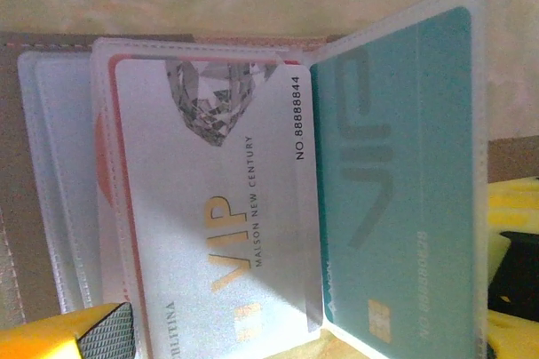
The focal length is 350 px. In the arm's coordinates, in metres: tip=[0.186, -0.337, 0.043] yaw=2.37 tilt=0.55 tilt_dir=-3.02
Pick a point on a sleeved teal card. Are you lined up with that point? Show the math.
Sleeved teal card: at (400, 201)
Spot straight below the gripper: (275, 287)
Offset right in the picture ≈ 0.021 m
Offset up in the picture ≈ 0.029 m
Picture right, in the arm's axes = (cos(yaw), sin(yaw)) = (cos(2.37), sin(2.37)) = (-0.717, 0.697)
Picture up, in the arm's axes = (-sin(yaw), cos(yaw)) = (-0.697, -0.717)
Move = offset right × picture right + offset up × picture up = 0.021 × (-0.717, 0.697) + 0.029 × (-0.697, -0.717) = (-0.035, -0.006) m
Target = tip + move = (0.186, -0.337) + (-0.035, -0.006) = (0.151, -0.343) m
Length of the move = √((-0.035)² + (-0.006)²) = 0.036 m
Lined up (within 0.02 m)? 0.036 ≥ 0.02, so no
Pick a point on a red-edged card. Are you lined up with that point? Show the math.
Red-edged card: at (186, 219)
Spot straight below the gripper: (275, 287)
Offset right in the picture ≈ -0.025 m
Offset up in the picture ≈ 0.023 m
Picture right, in the arm's axes = (cos(yaw), sin(yaw)) = (cos(2.37), sin(2.37)) = (-0.717, 0.697)
Picture up, in the arm's axes = (-sin(yaw), cos(yaw)) = (-0.697, -0.717)
Move = offset right × picture right + offset up × picture up = -0.025 × (-0.717, 0.697) + 0.023 × (-0.697, -0.717) = (0.002, -0.034) m
Target = tip + move = (0.186, -0.337) + (0.002, -0.034) = (0.188, -0.371) m
Length of the move = √(0.002² + (-0.034)²) = 0.034 m
Lined up (within 0.02 m)? 0.034 ≥ 0.02, so no
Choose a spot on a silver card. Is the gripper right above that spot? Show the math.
Silver card: at (213, 227)
Spot straight below the gripper: (275, 287)
Offset right in the picture ≈ -0.018 m
Offset up in the picture ≈ 0.020 m
Picture right, in the arm's axes = (cos(yaw), sin(yaw)) = (cos(2.37), sin(2.37)) = (-0.717, 0.697)
Picture up, in the arm's axes = (-sin(yaw), cos(yaw)) = (-0.697, -0.717)
Move = offset right × picture right + offset up × picture up = -0.018 × (-0.717, 0.697) + 0.020 × (-0.697, -0.717) = (-0.001, -0.027) m
Target = tip + move = (0.186, -0.337) + (-0.001, -0.027) = (0.185, -0.364) m
Length of the move = √((-0.001)² + (-0.027)²) = 0.027 m
Lined up (within 0.02 m)? 0.027 ≥ 0.02, so no
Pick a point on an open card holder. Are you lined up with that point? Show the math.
Open card holder: at (11, 246)
Spot straight below the gripper: (275, 287)
Offset right in the picture ≈ -0.072 m
Offset up in the picture ≈ 0.014 m
Picture right, in the arm's axes = (cos(yaw), sin(yaw)) = (cos(2.37), sin(2.37)) = (-0.717, 0.697)
Picture up, in the arm's axes = (-sin(yaw), cos(yaw)) = (-0.697, -0.717)
Move = offset right × picture right + offset up × picture up = -0.072 × (-0.717, 0.697) + 0.014 × (-0.697, -0.717) = (0.042, -0.060) m
Target = tip + move = (0.186, -0.337) + (0.042, -0.060) = (0.228, -0.397) m
Length of the move = √(0.042² + (-0.060)²) = 0.073 m
Lined up (within 0.02 m)? 0.073 ≥ 0.02, so no
